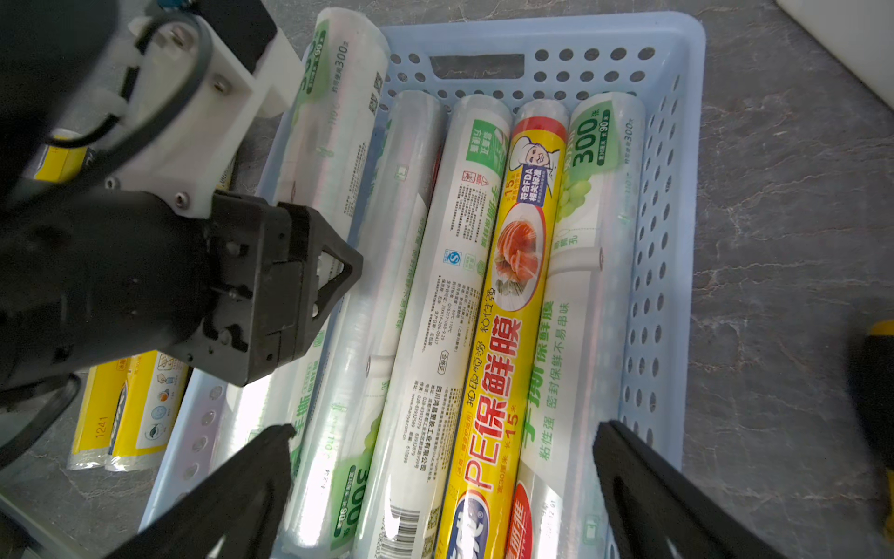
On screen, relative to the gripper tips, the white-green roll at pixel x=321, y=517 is lower.
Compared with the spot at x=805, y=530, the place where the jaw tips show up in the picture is higher.
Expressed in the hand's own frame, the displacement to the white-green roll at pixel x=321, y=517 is 7.3 cm left, 12.2 cm down and 4.5 cm forward.
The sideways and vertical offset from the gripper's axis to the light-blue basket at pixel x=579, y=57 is 8.6 cm right and 11.3 cm up.
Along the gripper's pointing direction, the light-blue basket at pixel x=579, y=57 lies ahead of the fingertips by 17.2 cm.
